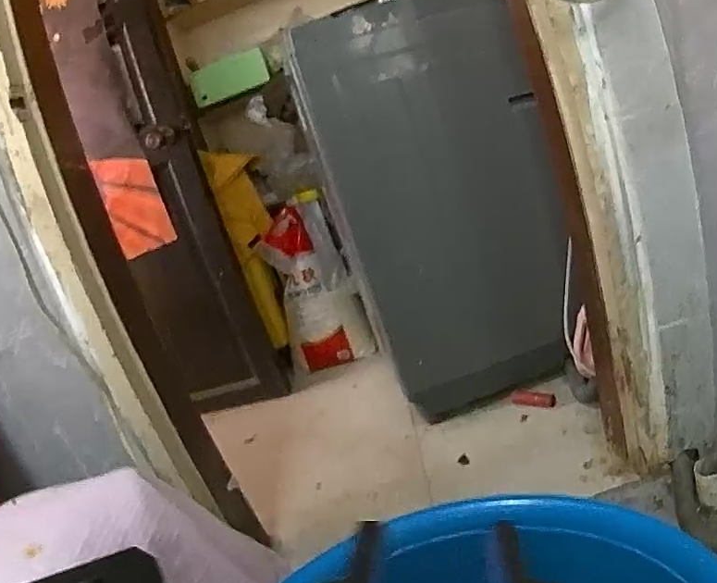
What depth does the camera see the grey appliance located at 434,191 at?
104.8 centimetres
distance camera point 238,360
159.2 centimetres
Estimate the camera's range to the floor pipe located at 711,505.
68.3 centimetres
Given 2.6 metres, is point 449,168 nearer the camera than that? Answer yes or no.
Yes
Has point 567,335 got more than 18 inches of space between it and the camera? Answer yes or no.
Yes
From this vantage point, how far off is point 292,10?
181.7 centimetres
